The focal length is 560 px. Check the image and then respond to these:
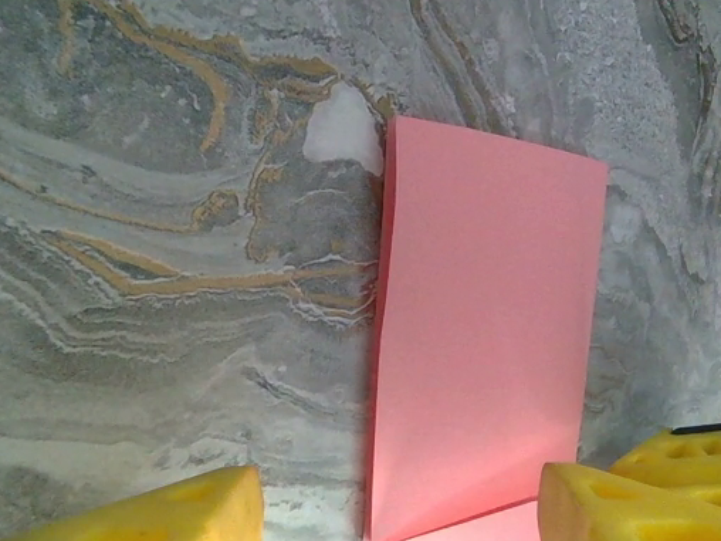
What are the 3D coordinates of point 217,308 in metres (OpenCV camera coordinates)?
(-0.027, 0.007, 0.106)

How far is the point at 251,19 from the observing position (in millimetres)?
104

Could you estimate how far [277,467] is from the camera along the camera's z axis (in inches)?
4.68

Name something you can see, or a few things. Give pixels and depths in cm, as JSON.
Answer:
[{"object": "paper", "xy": [483, 328], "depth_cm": 15.4}]

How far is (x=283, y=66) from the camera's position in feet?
0.36

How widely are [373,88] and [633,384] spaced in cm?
17.4

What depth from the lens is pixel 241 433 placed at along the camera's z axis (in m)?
0.11

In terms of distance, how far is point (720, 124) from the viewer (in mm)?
252

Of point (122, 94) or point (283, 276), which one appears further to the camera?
point (283, 276)

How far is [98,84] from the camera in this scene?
90mm

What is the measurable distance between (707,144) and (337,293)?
0.698 ft

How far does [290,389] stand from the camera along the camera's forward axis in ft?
0.39

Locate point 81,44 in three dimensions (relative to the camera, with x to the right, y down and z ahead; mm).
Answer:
(-43, -34, 88)

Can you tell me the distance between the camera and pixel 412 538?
14.6 centimetres

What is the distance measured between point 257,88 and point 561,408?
0.474 ft

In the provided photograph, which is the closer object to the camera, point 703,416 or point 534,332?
point 534,332

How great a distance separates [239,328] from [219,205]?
24mm

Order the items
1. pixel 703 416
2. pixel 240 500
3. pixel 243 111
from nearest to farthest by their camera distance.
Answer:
pixel 240 500 < pixel 243 111 < pixel 703 416
